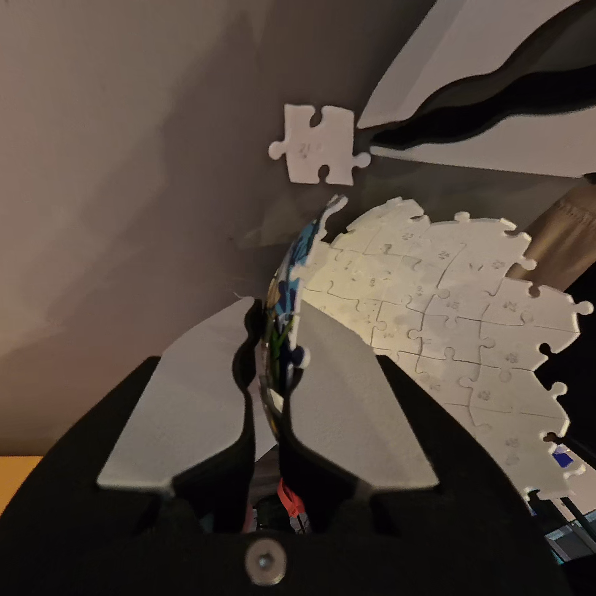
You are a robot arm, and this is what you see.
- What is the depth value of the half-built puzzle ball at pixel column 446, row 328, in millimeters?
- 183 millimeters
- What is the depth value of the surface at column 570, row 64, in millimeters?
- 108 millimeters
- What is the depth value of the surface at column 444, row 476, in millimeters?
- 64 millimeters
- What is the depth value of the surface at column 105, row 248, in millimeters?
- 125 millimeters
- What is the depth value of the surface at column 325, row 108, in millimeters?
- 125 millimeters
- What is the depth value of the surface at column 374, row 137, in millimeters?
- 134 millimeters
